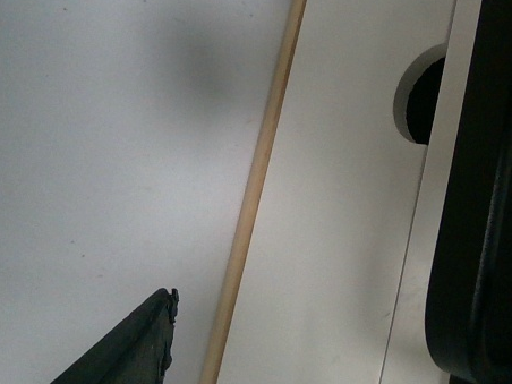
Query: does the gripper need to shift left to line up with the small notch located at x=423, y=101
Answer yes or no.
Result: No.
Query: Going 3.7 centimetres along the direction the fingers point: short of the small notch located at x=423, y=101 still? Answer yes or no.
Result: Yes.
